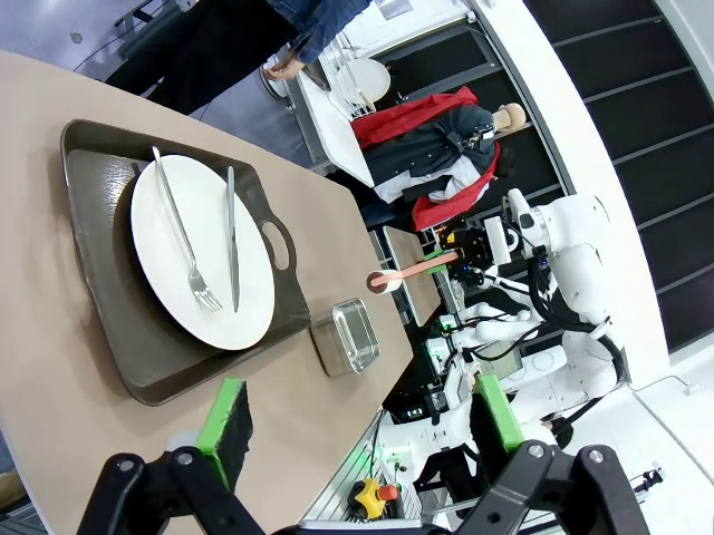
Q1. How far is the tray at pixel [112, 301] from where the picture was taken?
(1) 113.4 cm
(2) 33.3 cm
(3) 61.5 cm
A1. 2

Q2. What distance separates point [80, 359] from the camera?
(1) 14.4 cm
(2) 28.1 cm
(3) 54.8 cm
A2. 2

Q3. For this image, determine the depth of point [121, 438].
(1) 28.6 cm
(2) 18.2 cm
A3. 1

